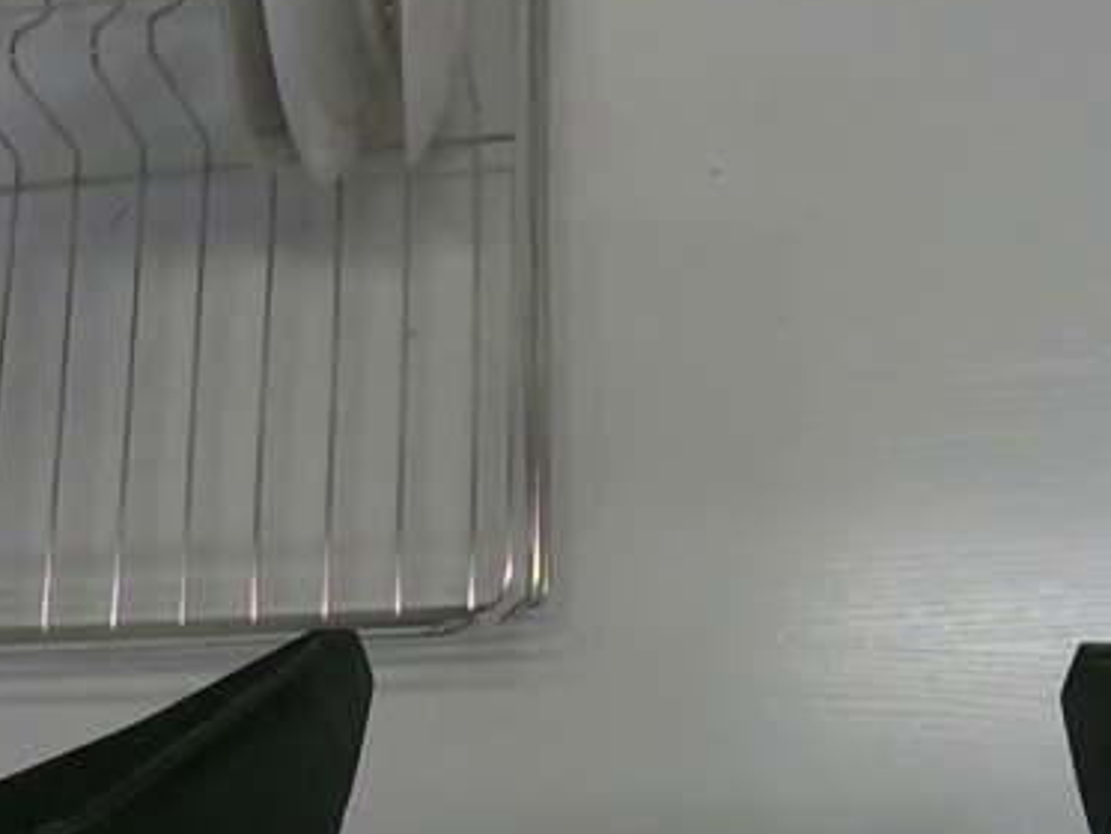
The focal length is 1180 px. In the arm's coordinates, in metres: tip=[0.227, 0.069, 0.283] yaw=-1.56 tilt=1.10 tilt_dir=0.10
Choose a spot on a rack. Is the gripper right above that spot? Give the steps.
Rack: at (141, 361)
Going straight down, the gripper lands at: (844, 739)
Offset right in the image ≈ -0.293 m
Offset up in the image ≈ 0.159 m
Image right, in the arm's axes = (cos(yaw), sin(yaw)) = (cos(-1.56), sin(-1.56)) = (0.011, -1.000)
Image up, in the arm's axes = (-sin(yaw), cos(yaw)) = (1.000, 0.011)
Move = offset right × image right + offset up × image up = -0.293 × (0.011, -1.000) + 0.159 × (1.000, 0.011) = (0.156, 0.295) m
New position = tip + move = (0.227, 0.069) + (0.156, 0.295) = (0.383, 0.364) m
Length of the move = √(0.156² + 0.295²) = 0.334 m
Lined up (within 0.02 m)? 0.334 ≥ 0.02, so no
